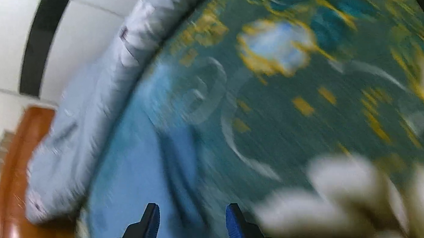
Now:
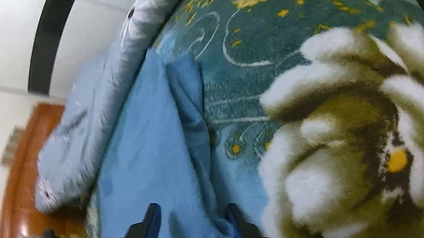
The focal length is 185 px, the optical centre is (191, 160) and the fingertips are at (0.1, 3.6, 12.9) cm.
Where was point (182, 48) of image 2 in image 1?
[179, 98]
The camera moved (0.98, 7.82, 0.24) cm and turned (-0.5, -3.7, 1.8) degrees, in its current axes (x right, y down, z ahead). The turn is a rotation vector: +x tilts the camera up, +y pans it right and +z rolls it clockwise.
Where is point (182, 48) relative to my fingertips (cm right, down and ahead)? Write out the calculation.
Match in image 1: (179, 98)
Lens distortion: too large to triangulate
Depth: about 23.4 cm
Right of the camera: about -1.3 cm
Down from the camera: about -16.3 cm
Offset = (right, down, depth) - fingertips = (-1.3, -16.3, 23.4) - (0.1, 3.6, 12.9) = (-1.4, -19.9, 10.5) cm
Between the fingers? no
